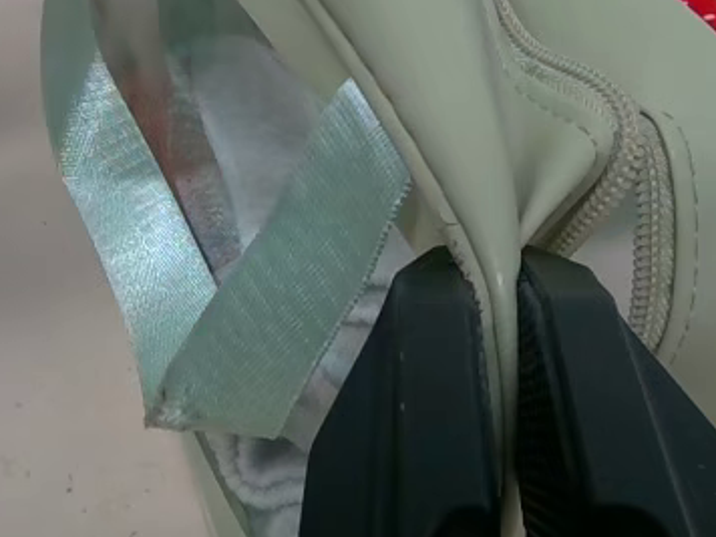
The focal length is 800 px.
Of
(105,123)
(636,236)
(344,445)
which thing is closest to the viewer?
(344,445)

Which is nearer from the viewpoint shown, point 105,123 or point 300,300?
point 300,300

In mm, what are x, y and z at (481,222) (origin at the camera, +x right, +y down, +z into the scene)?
(13, -5, 84)

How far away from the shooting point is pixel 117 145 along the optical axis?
193 mm

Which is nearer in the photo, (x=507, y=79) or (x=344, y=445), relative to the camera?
(x=344, y=445)

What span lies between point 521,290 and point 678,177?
1.18 inches

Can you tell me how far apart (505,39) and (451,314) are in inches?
1.97

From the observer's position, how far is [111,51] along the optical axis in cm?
19.5

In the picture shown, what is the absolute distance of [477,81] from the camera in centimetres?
9.5

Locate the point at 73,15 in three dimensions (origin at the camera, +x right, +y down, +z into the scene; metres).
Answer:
(-0.069, -0.062, 0.193)

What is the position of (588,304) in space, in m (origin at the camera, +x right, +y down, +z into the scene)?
(0.022, 0.003, 0.077)

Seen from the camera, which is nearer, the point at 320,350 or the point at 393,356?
the point at 393,356

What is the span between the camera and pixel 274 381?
0.124 metres

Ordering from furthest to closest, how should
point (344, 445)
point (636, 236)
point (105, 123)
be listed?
point (105, 123) → point (636, 236) → point (344, 445)

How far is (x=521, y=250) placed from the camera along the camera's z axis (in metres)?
0.089

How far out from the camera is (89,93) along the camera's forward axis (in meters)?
0.196

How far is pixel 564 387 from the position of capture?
0.068 meters

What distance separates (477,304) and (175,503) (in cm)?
14.9

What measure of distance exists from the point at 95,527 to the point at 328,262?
12.5 cm

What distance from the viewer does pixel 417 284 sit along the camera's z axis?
0.259 ft

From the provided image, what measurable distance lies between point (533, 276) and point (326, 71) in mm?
46

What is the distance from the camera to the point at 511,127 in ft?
0.313

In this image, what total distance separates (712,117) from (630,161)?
0.019 meters
